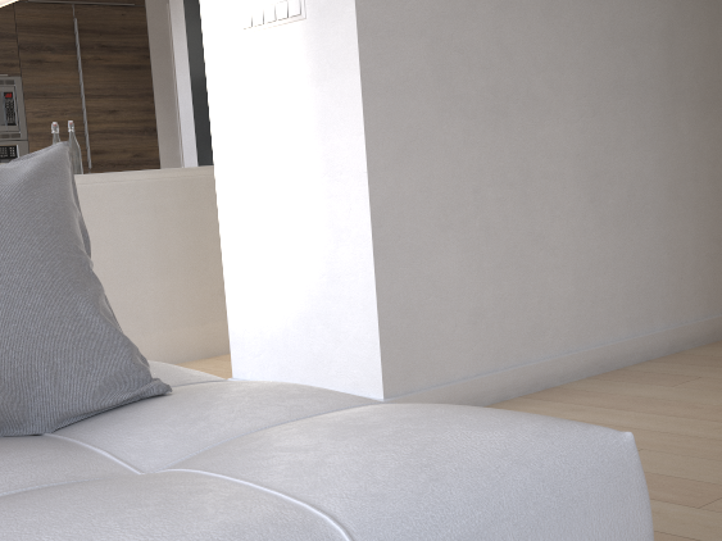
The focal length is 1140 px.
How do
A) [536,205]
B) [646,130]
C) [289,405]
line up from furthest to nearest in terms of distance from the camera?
[646,130] → [536,205] → [289,405]

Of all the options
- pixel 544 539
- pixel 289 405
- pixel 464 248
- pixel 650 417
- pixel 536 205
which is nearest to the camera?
pixel 544 539

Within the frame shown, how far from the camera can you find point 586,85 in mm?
3967

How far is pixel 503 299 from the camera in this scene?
3692 millimetres

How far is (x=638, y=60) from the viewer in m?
4.16

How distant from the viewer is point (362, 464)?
1.31 metres

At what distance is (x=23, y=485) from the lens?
1.34 meters

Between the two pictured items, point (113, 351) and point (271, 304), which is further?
point (271, 304)

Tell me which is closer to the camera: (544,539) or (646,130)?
(544,539)

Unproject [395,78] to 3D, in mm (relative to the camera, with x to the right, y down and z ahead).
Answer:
(99, -558, 3352)

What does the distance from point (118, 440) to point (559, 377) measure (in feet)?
8.29

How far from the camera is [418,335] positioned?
3.43m

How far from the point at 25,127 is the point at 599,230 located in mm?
4864

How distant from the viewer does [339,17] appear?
3.30m

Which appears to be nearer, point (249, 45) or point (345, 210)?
point (345, 210)

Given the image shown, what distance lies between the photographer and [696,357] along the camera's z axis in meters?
4.22

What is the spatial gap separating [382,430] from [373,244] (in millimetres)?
1888

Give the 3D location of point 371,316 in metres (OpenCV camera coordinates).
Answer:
(0.03, 0.13, 3.34)

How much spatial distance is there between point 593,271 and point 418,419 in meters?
2.64

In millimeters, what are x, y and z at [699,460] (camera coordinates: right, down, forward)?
(824, 465, 2816)

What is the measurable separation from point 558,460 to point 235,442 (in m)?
0.41

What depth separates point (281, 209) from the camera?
3.59 meters

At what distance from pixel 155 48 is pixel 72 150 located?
10.8 ft
